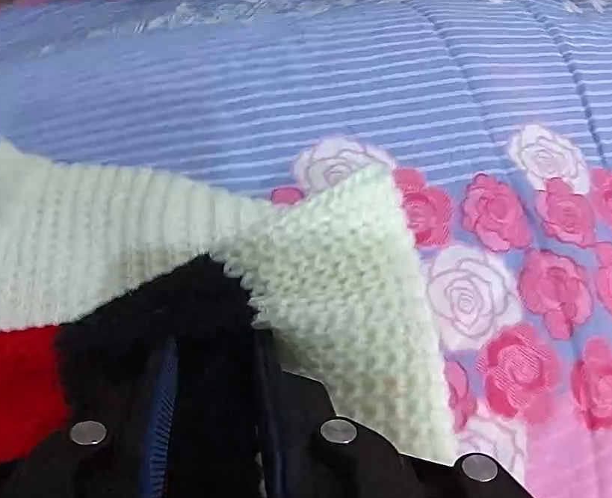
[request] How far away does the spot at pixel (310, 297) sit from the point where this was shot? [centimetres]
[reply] 12 centimetres
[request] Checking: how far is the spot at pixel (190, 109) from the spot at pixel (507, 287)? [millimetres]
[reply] 133 millimetres
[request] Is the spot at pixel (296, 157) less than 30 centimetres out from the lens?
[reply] yes
